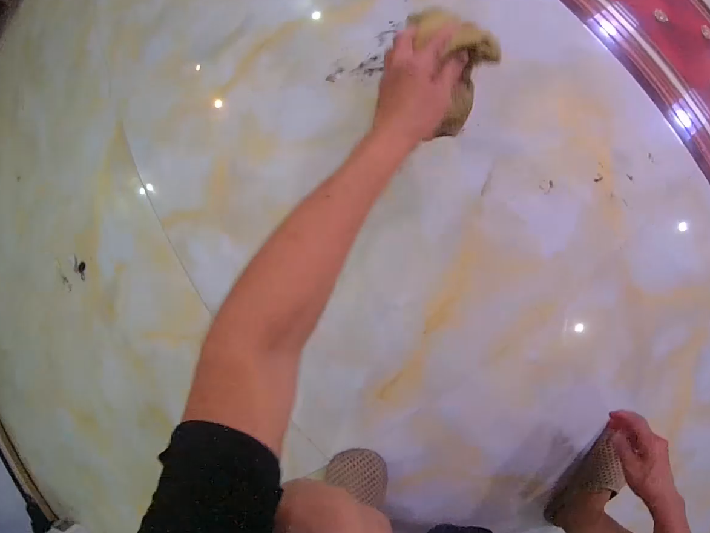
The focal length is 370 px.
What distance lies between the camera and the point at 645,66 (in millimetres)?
391

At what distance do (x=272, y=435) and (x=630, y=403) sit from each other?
56.7cm

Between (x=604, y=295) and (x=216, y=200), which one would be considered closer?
(x=604, y=295)

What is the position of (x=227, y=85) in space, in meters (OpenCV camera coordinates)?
(-0.250, -0.316, 0.596)

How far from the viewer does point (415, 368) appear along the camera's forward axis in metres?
0.540

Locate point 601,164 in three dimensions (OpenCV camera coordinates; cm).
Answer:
(35.6, -14.5, 43.9)

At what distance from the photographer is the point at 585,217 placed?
0.458m

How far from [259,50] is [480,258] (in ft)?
1.715

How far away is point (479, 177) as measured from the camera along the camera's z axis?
1.605 feet

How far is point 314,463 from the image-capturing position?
1.909ft

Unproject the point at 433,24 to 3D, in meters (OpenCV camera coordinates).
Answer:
(0.073, -0.256, 0.326)

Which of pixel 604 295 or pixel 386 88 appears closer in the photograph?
pixel 386 88

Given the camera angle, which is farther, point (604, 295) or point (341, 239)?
point (604, 295)

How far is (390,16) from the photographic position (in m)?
0.498

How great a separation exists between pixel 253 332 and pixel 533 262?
0.403 metres

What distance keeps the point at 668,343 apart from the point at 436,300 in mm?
403

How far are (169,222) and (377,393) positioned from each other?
1.536ft

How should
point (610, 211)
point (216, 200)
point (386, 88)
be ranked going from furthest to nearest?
point (216, 200) → point (610, 211) → point (386, 88)

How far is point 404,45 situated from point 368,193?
16.6 cm

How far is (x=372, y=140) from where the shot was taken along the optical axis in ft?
1.042

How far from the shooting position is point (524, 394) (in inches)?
19.89

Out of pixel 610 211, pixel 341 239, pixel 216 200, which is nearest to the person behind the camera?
pixel 341 239

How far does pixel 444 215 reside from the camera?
0.505 metres
